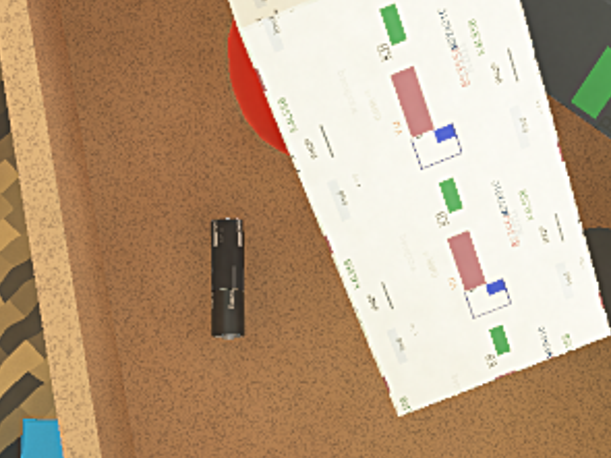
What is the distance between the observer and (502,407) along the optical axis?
1.564 feet

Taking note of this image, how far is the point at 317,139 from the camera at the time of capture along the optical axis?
11.27 inches

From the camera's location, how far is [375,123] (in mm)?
287

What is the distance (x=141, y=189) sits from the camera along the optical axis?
0.477 meters

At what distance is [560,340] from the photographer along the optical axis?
0.327m

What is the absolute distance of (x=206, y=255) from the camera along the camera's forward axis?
1.558ft

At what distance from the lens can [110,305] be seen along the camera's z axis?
0.467m
